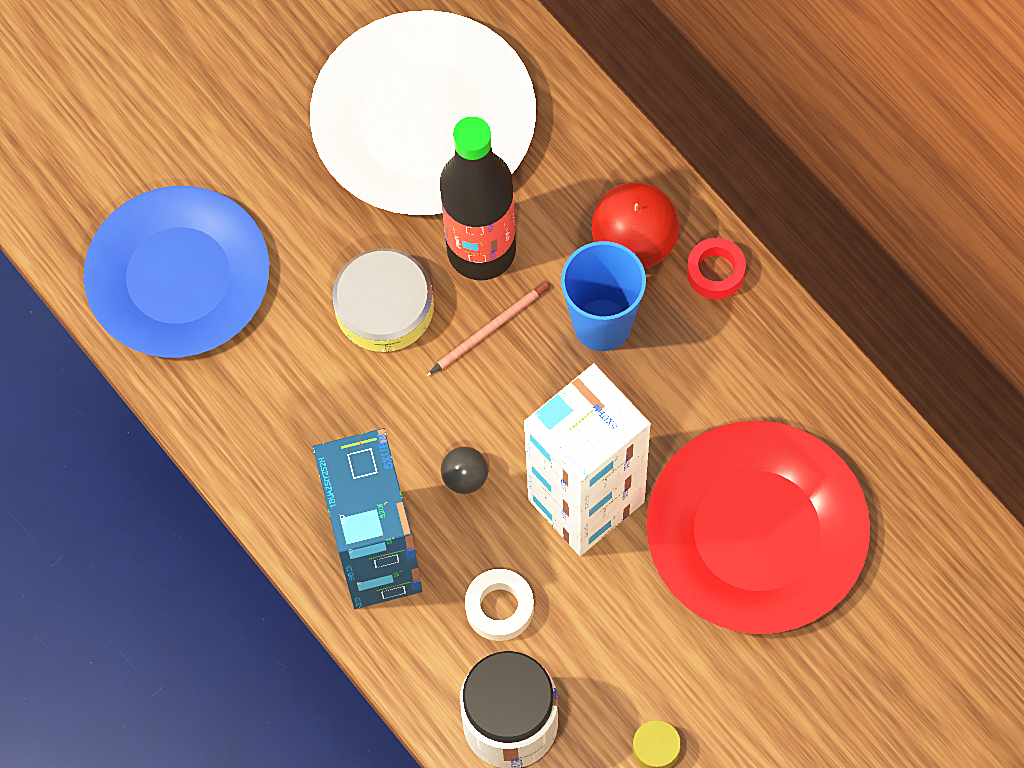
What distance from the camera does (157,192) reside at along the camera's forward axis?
7.922 feet

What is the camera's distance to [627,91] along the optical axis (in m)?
2.94

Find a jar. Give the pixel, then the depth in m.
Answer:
(509,710), 2.162 m

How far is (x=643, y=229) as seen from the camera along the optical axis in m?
2.34

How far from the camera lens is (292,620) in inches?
117.78

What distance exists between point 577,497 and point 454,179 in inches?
11.17

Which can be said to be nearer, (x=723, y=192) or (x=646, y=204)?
(x=646, y=204)

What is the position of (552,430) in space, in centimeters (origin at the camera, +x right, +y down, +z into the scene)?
(3.1, 3.6, 213.3)

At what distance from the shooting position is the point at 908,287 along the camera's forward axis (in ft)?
8.60

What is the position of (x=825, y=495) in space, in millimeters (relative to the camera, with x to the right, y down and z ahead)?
(261, 93, 2311)

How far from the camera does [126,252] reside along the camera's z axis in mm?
2404

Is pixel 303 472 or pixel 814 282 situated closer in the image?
pixel 303 472

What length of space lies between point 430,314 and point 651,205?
21.0 centimetres

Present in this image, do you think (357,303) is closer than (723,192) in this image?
Yes

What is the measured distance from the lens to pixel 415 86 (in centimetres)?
245.6

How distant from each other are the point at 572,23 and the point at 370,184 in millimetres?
610

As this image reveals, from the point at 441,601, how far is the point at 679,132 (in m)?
0.78

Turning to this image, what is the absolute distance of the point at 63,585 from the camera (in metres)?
3.01
